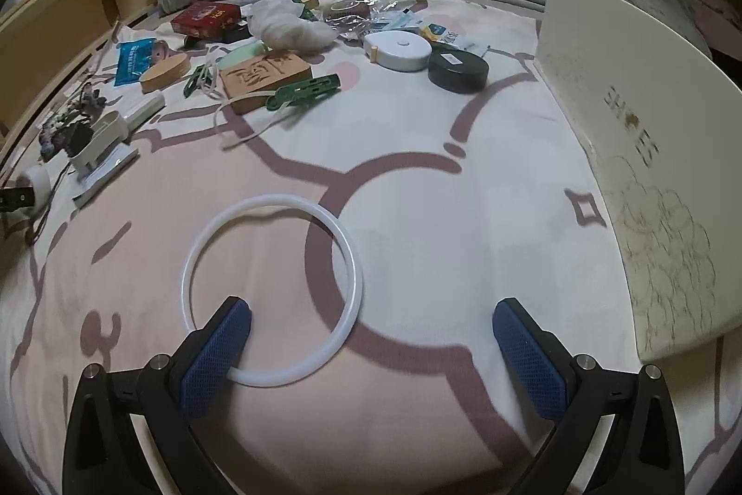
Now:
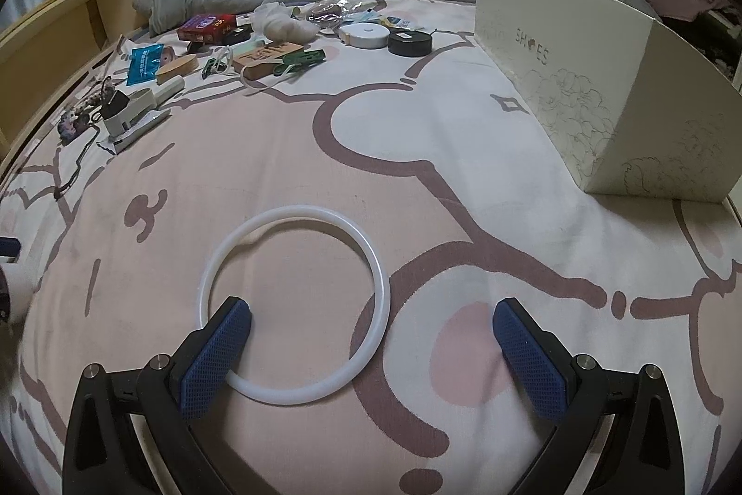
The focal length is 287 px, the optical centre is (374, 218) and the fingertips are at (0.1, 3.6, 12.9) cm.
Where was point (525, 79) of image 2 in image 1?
[607, 162]
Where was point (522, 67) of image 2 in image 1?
[606, 144]
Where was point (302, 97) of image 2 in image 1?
[298, 168]
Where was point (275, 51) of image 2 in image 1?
[274, 68]
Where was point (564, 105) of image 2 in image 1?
[659, 241]
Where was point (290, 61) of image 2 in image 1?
[287, 96]
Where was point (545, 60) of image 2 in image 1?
[649, 160]
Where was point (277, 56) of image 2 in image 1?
[271, 83]
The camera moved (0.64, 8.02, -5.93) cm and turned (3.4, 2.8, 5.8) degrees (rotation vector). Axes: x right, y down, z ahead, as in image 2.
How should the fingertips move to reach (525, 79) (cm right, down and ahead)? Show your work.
In image 1: (607, 162)
Lens distortion: too large to triangulate
Estimated depth ≈ 20.2 cm
Right of the camera ≈ 13.1 cm
Down from the camera ≈ -12.1 cm
Offset = (right, down, depth) − fingertips = (13.1, -12.1, 20.2) − (0.1, 3.6, 12.9) = (13.0, -15.7, 7.3) cm
If I closed now, would that point be between the fingertips? no
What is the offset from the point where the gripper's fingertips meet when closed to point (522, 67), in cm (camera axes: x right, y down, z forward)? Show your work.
In image 1: (606, 144)
Lens distortion: too large to triangulate
Estimated depth ≈ 20.4 cm
Right of the camera ≈ 13.2 cm
Down from the camera ≈ -13.4 cm
Offset = (right, down, depth) − fingertips = (13.2, -13.4, 20.4) − (0.1, 3.6, 12.9) = (13.1, -17.0, 7.5) cm
If I closed now, would that point be between the fingertips? no
